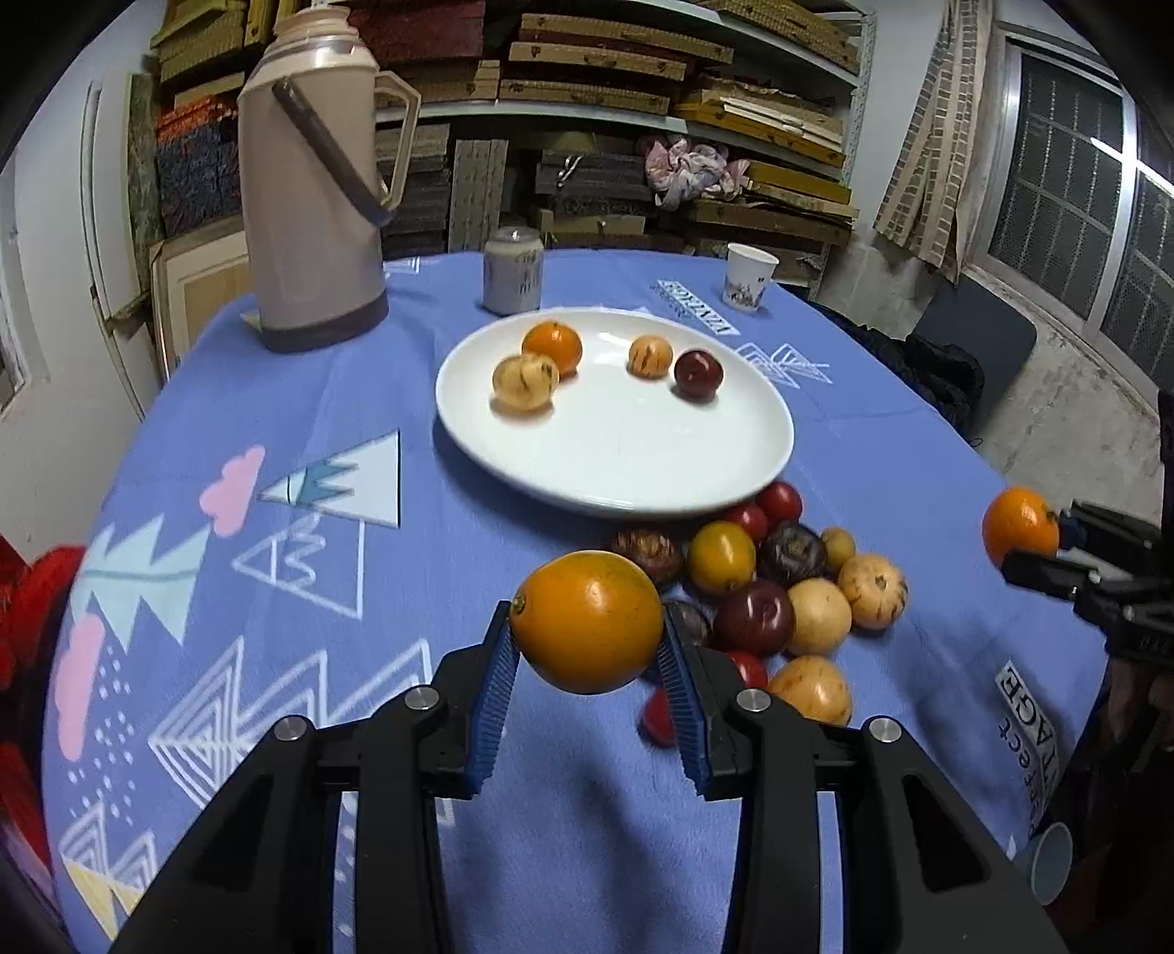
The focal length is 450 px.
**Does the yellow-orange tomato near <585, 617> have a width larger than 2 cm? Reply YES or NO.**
YES

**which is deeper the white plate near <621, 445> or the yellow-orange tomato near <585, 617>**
The white plate

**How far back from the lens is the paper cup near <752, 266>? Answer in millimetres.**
Approximately 511 mm

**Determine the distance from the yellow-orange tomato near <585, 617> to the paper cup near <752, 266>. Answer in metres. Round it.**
Approximately 0.57 m

